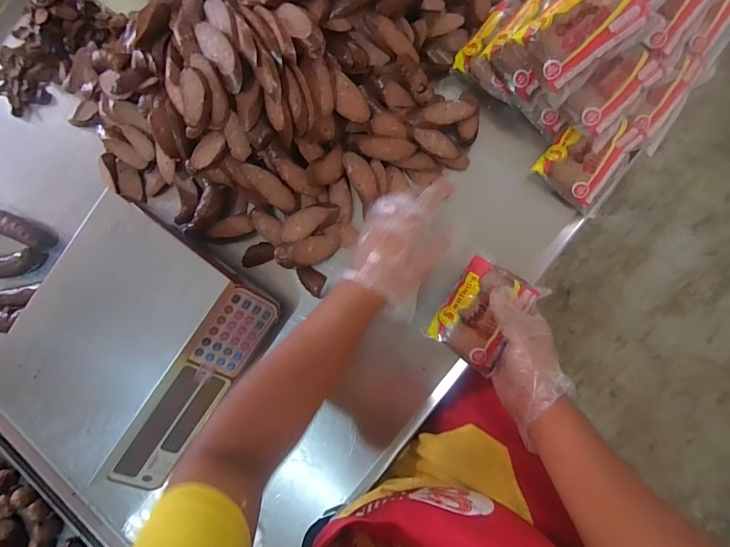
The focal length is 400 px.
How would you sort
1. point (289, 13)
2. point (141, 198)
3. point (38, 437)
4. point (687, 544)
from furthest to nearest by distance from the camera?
point (141, 198), point (38, 437), point (289, 13), point (687, 544)

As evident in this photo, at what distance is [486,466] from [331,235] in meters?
0.39

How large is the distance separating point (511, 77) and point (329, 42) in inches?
10.35

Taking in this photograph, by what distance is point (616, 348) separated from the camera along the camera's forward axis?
133.4 centimetres

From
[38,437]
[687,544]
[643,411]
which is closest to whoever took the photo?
[687,544]

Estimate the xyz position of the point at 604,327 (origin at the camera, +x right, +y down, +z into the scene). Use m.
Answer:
(0.762, 0.171, 1.330)

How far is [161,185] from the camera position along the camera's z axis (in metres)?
0.68

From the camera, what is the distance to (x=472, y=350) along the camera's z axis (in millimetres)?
544

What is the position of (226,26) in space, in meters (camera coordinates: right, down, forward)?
(-0.188, -0.334, 0.527)

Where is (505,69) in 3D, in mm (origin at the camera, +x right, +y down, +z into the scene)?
(196, -287, 568)

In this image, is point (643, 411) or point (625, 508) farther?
point (643, 411)

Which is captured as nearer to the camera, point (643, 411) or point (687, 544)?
point (687, 544)

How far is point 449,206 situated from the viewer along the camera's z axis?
62.5 cm

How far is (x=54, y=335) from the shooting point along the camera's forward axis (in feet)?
1.94

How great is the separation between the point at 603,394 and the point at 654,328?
0.27m

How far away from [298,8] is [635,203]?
4.181 ft

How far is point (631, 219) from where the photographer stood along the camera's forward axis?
1342mm

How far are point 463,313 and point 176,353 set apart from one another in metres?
0.40

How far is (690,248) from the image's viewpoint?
1.35 meters

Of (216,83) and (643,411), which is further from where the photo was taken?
(643,411)

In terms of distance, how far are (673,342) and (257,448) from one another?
1.47 meters

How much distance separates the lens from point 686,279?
1357 millimetres

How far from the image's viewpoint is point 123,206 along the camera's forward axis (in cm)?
57.0
